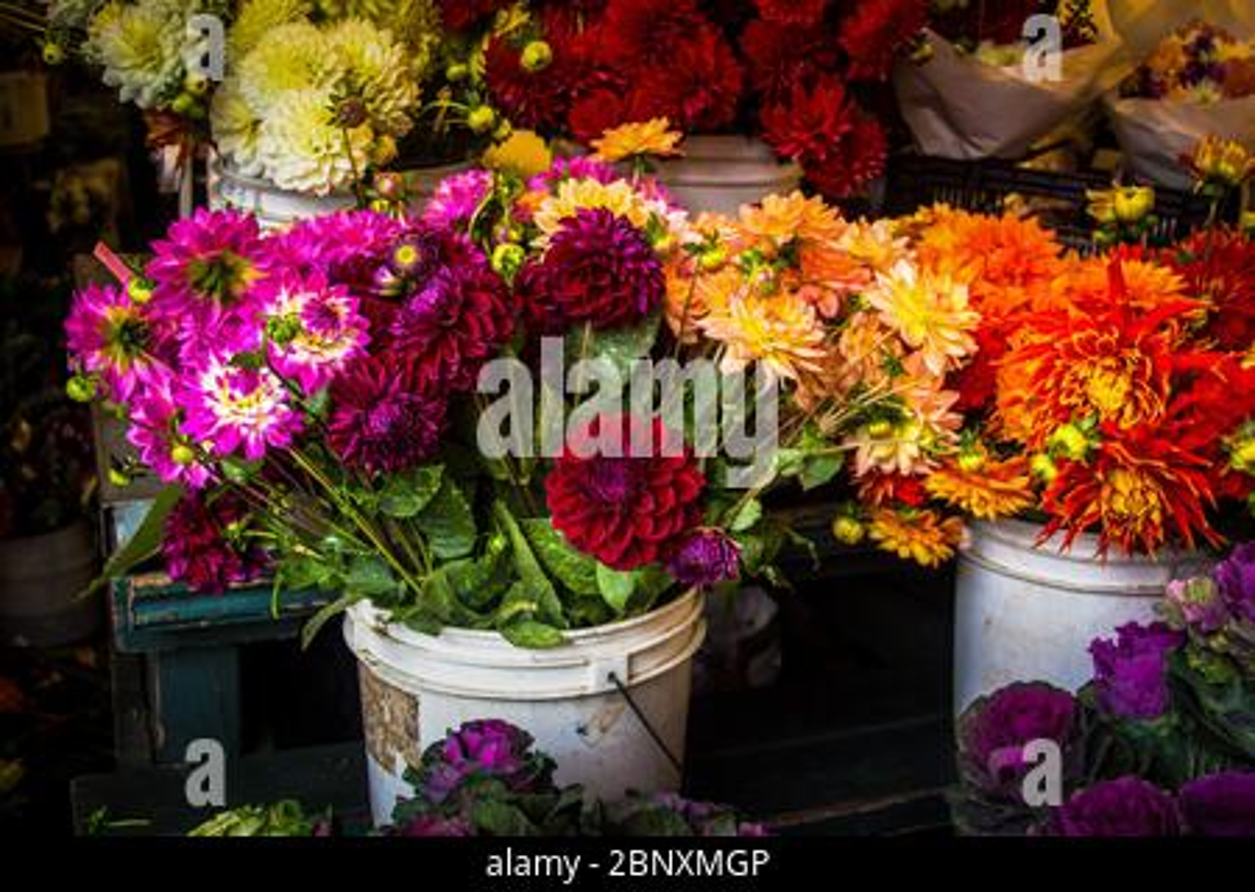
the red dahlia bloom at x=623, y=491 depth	2.0 metres.
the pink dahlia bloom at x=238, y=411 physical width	0.1 metres.
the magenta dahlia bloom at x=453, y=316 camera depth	2.0 metres.
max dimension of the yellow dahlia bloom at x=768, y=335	0.1 metres.
